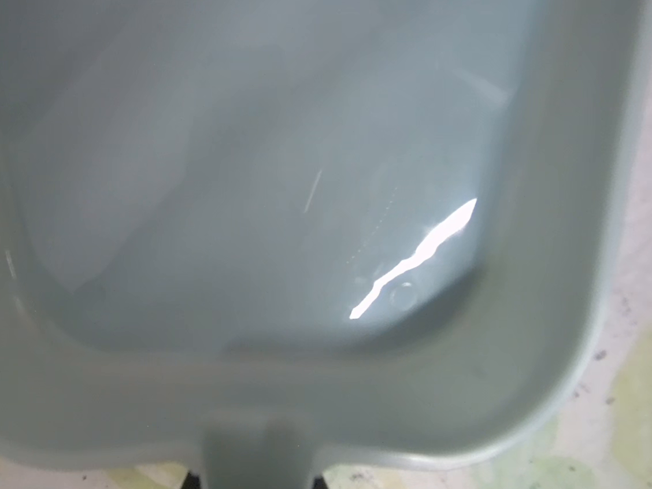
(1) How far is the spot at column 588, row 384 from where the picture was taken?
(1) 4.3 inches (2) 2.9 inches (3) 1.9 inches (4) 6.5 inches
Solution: 1
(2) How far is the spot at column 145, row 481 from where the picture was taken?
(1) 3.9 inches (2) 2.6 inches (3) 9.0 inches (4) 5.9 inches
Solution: 1
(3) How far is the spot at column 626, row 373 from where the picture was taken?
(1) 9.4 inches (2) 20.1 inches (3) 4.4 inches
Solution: 3
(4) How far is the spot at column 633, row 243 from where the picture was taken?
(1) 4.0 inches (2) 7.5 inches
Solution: 1
